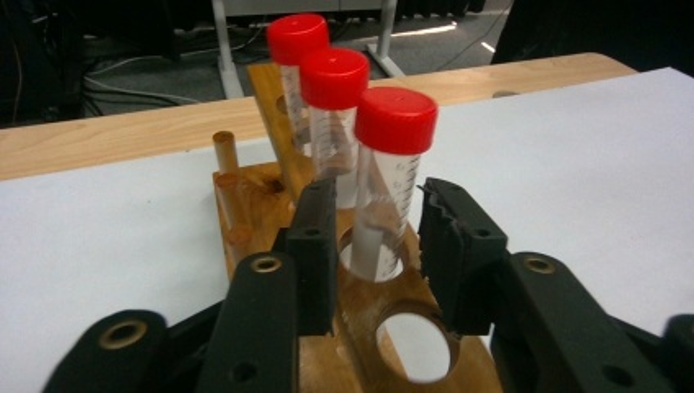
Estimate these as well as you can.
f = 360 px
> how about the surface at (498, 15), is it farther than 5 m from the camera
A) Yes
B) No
B) No
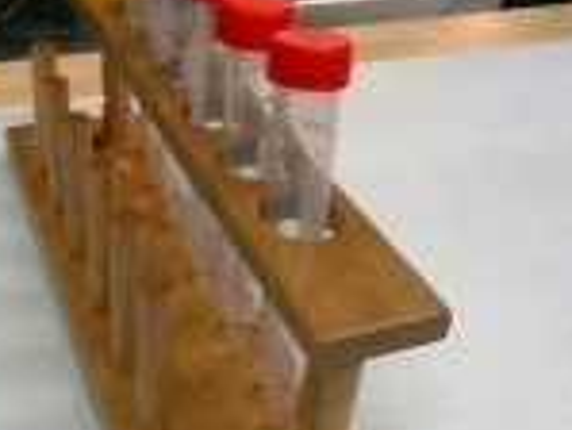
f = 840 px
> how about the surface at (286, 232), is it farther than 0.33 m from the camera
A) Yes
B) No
B) No
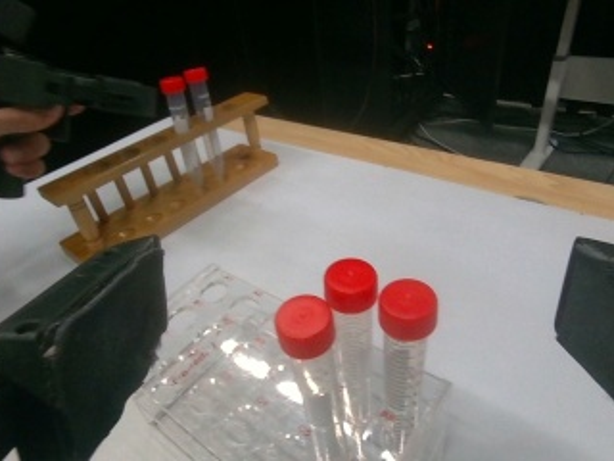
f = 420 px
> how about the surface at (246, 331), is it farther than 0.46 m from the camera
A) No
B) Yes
A) No
